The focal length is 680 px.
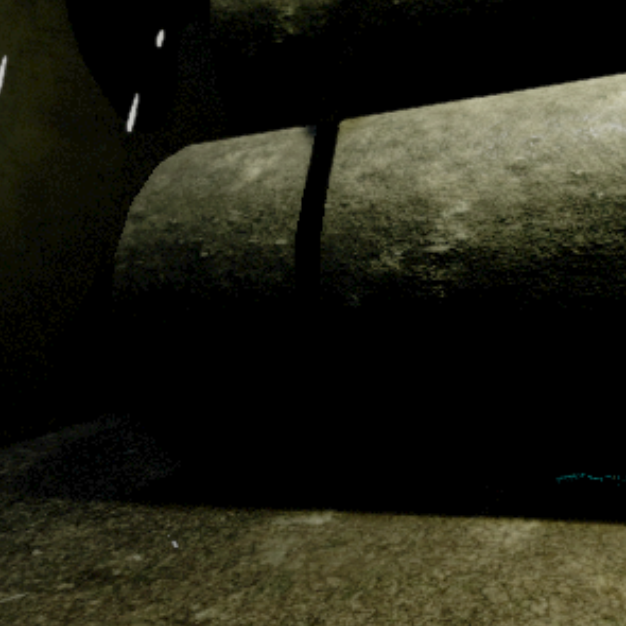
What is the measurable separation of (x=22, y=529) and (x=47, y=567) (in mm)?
590

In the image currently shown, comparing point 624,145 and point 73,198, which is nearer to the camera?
point 624,145

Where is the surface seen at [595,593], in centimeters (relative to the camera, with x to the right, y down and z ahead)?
(92, 87, 226)

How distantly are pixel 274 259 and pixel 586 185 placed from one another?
1.49 metres

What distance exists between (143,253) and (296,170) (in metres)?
0.91

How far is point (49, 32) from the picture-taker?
6055 millimetres

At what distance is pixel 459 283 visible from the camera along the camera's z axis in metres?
2.88

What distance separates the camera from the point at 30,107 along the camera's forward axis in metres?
5.91

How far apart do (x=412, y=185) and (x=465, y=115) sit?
1.67 feet

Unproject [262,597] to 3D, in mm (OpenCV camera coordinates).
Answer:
(-147, 940, 2595)

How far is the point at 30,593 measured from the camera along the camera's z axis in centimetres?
293

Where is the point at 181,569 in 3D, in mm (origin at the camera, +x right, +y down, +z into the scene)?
(-473, 943, 2926)

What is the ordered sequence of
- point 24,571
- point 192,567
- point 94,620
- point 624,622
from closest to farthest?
point 624,622 < point 94,620 < point 192,567 < point 24,571

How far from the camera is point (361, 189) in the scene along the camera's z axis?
319 centimetres

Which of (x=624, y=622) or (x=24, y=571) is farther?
(x=24, y=571)

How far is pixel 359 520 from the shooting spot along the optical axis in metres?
3.14

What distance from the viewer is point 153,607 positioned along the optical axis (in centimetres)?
265

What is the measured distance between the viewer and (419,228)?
2977 mm

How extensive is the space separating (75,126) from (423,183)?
437 centimetres

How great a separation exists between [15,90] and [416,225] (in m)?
4.30

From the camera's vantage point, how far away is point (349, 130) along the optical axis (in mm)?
3573

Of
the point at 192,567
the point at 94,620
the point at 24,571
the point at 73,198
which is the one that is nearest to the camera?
the point at 94,620
